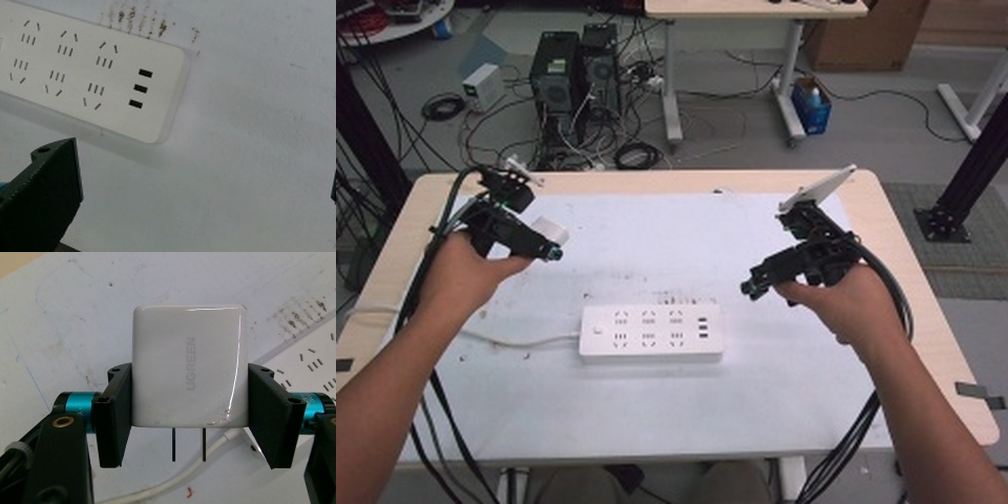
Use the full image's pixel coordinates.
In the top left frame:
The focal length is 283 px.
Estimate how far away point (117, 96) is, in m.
0.25
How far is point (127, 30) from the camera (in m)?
0.28
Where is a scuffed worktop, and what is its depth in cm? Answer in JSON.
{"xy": [292, 138], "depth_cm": 24.6}
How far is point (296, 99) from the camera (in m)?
0.25
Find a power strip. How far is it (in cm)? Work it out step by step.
Position in the image: (77, 68)
Edge pixels: (64, 114), (90, 24)
Apparent size = sqrt((90 - 64)^2 + (114 - 24)^2) = 94 px
Physical size: about 8.6 cm
Distance from the camera = focal length * physical size / apparent size = 283 * 8.6 / 94 = 25.9 cm
